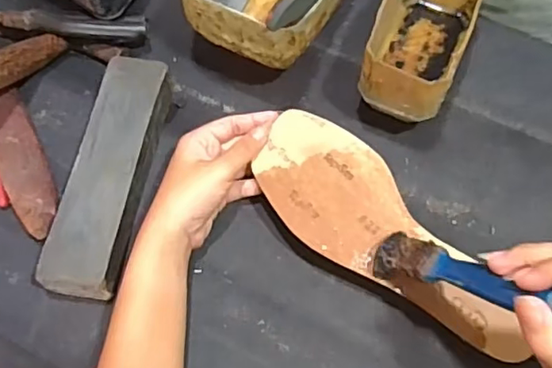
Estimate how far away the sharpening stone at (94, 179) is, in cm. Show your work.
Edge pixels: (140, 58), (69, 297)
Real size ≈ 19.8 cm
Size in the image = sqrt((140 - 69)^2 + (297 - 58)^2) = 249 px
Focal length ≈ 580 px
Distance = focal length * real size / size in the image = 580 * 19.8 / 249 = 46.1 cm
